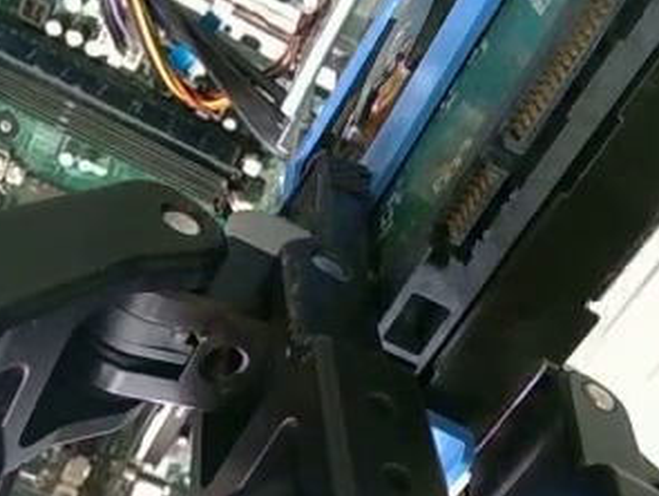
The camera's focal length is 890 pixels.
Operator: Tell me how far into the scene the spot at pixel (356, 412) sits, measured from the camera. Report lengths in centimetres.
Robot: I'd say 8.6 cm.
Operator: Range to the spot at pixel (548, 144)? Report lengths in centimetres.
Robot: 12.1 cm, roughly.
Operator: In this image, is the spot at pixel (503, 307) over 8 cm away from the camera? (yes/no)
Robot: Yes
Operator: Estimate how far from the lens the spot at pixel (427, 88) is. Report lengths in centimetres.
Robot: 15.3 cm, roughly.
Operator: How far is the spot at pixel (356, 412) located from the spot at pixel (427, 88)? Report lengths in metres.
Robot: roughly 0.081 m
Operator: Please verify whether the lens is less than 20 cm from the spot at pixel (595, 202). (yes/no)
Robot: Yes
